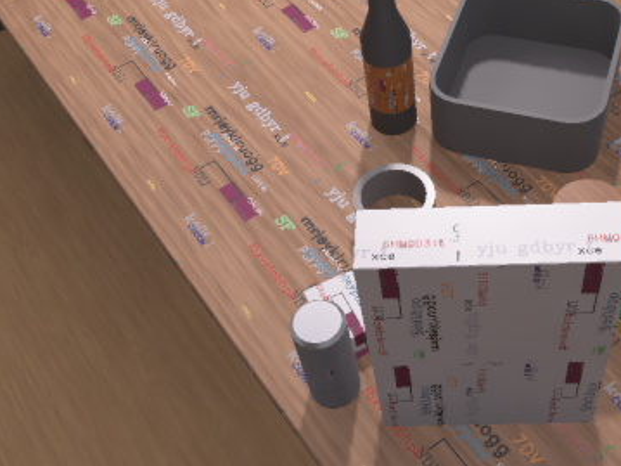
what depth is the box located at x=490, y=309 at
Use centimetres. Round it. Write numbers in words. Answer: seventy-one centimetres
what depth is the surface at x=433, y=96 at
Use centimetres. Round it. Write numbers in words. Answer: one hundred five centimetres
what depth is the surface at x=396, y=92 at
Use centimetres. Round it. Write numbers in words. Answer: one hundred seven centimetres
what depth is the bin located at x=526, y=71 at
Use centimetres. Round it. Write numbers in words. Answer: one hundred sixteen centimetres
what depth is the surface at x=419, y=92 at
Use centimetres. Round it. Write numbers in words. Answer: one hundred seventeen centimetres
